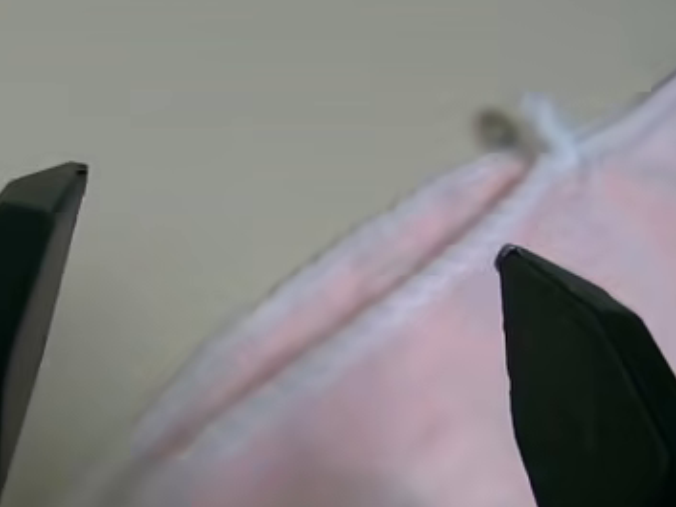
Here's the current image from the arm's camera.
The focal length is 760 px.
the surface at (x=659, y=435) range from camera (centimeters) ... 9.0
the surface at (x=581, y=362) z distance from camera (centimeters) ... 10.6
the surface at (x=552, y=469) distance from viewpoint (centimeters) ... 11.0
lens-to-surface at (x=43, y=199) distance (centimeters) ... 9.6
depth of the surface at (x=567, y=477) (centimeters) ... 10.6
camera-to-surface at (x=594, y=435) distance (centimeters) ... 10.2
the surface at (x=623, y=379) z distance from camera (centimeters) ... 9.7
